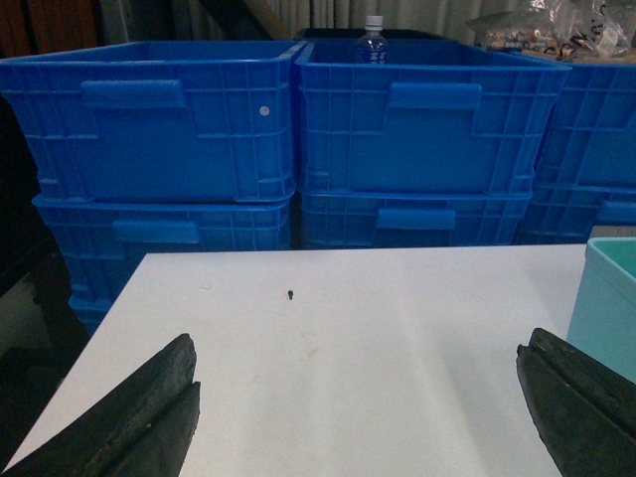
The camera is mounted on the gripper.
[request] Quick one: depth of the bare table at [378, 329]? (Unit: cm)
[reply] The depth is 38.5 centimeters.
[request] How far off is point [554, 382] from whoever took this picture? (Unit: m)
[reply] Point [554, 382] sits about 0.088 meters away.
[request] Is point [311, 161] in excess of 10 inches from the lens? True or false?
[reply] true
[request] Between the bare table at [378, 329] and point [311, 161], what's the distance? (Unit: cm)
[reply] The distance is about 23.3 centimeters.
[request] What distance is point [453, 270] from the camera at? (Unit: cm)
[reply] I'd say 46.4 centimeters.
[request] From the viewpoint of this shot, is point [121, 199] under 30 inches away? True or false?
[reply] true
